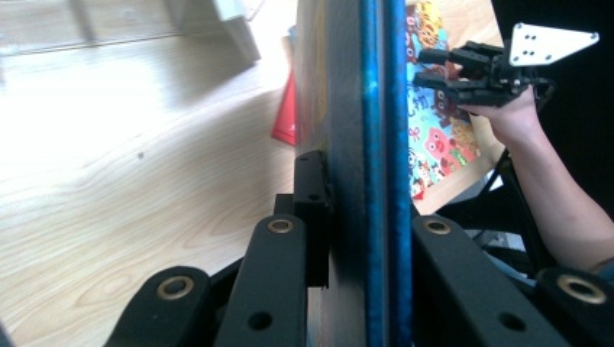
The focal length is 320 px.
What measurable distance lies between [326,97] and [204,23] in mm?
294

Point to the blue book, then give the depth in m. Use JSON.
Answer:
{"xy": [362, 145], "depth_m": 0.063}

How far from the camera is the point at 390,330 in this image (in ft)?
0.209

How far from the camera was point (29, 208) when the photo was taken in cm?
26.0

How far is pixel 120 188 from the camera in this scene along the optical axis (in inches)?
11.46

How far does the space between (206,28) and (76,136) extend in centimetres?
16.8

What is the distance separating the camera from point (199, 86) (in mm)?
329

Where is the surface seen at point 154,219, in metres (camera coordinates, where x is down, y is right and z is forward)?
(0.044, -0.148, 0.303)

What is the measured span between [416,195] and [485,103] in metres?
0.158

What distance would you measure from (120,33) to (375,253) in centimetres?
33.7

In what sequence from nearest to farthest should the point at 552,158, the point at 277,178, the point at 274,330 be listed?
the point at 274,330
the point at 277,178
the point at 552,158

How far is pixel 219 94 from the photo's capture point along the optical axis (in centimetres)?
33.9

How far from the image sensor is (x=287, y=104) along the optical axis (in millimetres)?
365

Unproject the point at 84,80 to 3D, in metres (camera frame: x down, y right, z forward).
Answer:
(-0.085, -0.201, 0.282)

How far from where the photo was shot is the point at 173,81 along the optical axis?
0.317 metres

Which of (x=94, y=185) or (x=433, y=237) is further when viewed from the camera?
(x=94, y=185)

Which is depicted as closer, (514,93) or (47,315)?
(47,315)

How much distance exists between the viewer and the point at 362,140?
6.3cm
